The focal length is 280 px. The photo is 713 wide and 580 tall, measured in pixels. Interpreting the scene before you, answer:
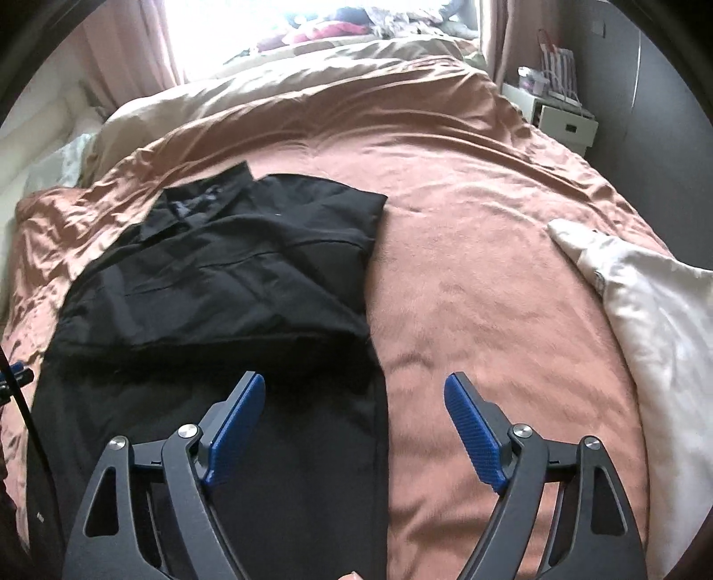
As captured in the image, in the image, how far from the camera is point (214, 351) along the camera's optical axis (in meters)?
0.186

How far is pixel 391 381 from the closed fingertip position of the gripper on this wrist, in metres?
0.068

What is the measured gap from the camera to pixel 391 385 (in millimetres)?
187

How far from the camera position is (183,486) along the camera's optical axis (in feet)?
0.164

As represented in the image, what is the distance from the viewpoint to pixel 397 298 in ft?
0.751

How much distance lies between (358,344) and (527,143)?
547 millimetres

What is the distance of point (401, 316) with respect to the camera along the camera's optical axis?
219mm

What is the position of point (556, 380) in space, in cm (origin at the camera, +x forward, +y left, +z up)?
(16.7, -15.7, -6.2)

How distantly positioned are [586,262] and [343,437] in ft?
0.917

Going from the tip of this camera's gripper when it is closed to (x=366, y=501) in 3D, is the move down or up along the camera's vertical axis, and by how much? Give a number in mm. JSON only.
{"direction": "down", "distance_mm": 78}

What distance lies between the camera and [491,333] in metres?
0.201

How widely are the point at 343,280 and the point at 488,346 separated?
0.403 feet

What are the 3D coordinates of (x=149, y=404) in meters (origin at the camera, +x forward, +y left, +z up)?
(0.183, 0.177, -0.091)

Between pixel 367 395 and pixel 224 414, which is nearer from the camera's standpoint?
pixel 224 414

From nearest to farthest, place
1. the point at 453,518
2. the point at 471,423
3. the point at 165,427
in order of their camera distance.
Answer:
the point at 471,423
the point at 453,518
the point at 165,427

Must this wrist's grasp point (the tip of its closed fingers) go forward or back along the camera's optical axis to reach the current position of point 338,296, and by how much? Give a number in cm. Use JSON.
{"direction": "forward", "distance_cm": 7.2}

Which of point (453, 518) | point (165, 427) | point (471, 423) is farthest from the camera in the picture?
point (165, 427)

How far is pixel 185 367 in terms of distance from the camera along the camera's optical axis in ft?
0.652

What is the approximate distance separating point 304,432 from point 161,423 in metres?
0.127

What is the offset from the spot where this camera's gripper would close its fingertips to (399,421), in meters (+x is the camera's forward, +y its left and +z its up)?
(0.041, -0.030, -0.043)

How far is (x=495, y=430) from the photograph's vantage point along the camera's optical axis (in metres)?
0.068

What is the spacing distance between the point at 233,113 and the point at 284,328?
1.646ft

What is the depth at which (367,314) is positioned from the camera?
222mm

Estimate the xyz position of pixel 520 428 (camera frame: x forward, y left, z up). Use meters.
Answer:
(0.067, -0.051, -0.039)

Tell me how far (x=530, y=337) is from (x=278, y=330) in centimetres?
19.5

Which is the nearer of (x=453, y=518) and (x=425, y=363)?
(x=453, y=518)

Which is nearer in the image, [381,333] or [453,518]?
[453,518]
